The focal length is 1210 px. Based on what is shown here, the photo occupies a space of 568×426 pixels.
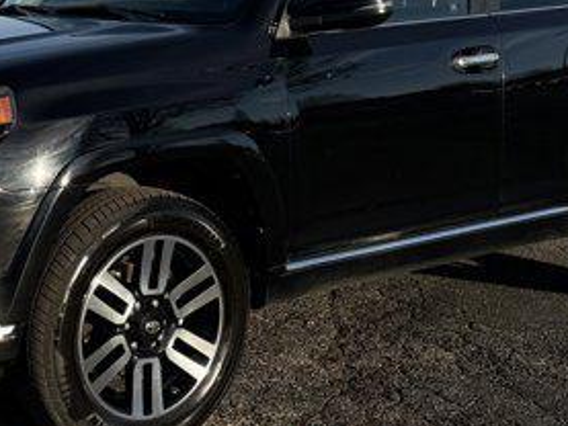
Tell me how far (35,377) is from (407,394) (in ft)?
5.05

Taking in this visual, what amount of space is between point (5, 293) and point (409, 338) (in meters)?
2.20

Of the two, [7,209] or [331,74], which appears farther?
[331,74]

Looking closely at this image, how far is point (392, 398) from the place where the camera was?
15.1ft

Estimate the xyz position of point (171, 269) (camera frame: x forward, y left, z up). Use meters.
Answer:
(4.11, 0.38, -0.19)

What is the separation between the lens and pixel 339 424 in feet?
14.2

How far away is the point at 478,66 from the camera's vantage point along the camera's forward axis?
490 centimetres

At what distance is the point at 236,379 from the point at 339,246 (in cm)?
69

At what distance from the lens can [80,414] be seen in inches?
152

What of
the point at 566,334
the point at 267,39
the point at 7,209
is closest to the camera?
the point at 7,209

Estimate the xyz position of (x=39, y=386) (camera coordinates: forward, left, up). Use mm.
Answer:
(3753, 758, -538)

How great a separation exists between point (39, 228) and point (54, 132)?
30 centimetres

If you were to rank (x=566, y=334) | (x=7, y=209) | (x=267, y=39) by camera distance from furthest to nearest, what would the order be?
(x=566, y=334) → (x=267, y=39) → (x=7, y=209)

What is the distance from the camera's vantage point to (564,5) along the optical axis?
212 inches

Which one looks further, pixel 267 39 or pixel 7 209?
pixel 267 39

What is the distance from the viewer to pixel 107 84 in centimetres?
385

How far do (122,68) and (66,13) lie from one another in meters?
0.99

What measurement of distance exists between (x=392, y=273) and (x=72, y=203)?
1530mm

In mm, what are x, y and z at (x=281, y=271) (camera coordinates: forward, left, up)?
(4393, 9, -209)

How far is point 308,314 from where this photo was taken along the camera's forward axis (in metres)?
5.65

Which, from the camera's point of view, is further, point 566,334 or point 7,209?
point 566,334

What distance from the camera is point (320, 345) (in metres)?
5.22

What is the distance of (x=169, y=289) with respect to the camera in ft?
13.5
